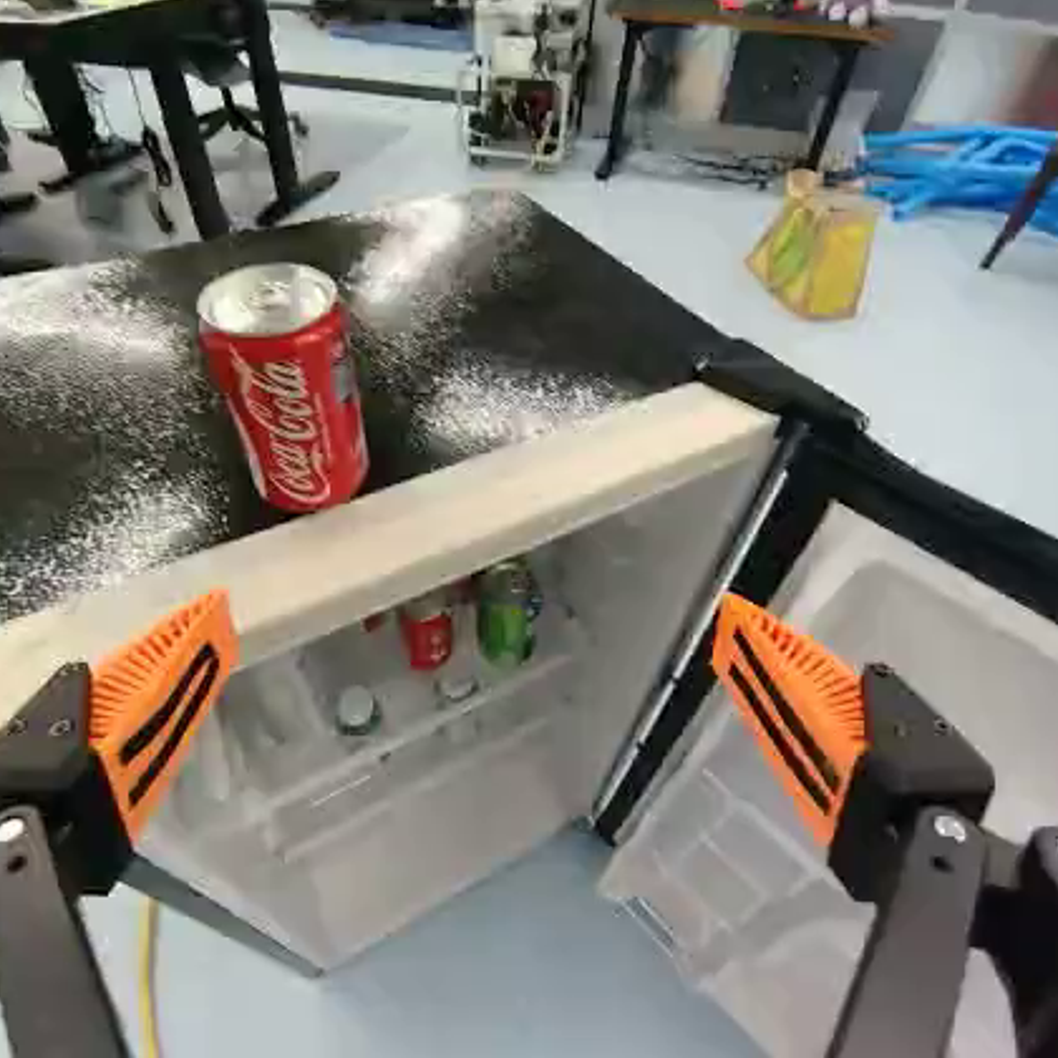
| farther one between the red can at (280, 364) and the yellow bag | the yellow bag |
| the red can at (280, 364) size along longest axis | 4.5 inches |
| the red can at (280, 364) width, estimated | 2.2 inches |
